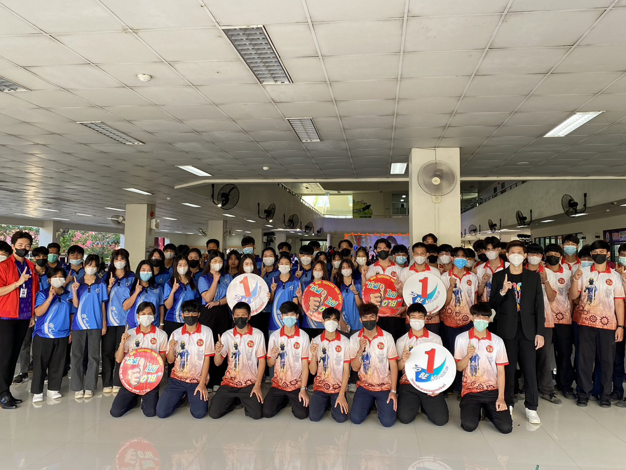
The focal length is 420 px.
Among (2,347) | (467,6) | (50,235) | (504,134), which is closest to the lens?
(467,6)

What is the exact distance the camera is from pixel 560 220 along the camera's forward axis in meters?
14.6

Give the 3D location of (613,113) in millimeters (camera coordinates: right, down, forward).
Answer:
(3453, -1395, 4724)

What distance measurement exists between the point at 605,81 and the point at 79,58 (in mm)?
4726

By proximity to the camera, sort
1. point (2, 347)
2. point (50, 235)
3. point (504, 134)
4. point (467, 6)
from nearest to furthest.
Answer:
point (467, 6), point (2, 347), point (504, 134), point (50, 235)

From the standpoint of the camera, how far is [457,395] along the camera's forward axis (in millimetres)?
4453

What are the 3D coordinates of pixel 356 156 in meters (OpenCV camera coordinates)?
(0.72, -1.30, 6.94)

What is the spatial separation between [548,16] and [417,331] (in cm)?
267

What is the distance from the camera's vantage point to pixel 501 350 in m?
3.70

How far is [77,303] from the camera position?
4.50 m

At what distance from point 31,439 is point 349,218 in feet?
74.6

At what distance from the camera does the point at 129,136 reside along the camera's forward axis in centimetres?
589

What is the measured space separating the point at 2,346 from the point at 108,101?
109 inches

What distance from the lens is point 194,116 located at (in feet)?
16.5

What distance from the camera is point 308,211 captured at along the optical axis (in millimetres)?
23936

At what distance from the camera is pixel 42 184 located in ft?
31.5

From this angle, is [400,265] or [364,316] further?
[400,265]

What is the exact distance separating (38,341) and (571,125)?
6670mm

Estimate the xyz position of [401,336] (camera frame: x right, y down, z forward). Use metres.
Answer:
(0.85, 0.97, 3.96)

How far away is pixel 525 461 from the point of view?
121 inches

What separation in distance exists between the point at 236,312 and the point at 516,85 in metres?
3.47

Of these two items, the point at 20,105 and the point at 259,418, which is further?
the point at 20,105

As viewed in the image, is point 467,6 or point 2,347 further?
point 2,347
